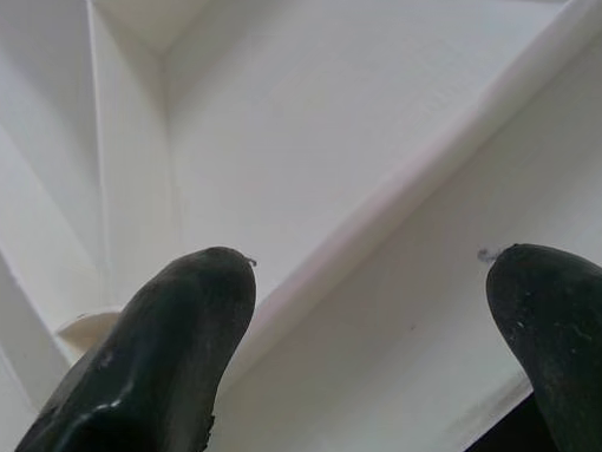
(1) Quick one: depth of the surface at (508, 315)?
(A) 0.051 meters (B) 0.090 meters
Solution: (B)
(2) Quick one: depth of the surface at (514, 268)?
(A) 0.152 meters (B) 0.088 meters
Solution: (B)
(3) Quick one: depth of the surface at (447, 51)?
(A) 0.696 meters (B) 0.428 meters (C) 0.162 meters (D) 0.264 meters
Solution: (C)
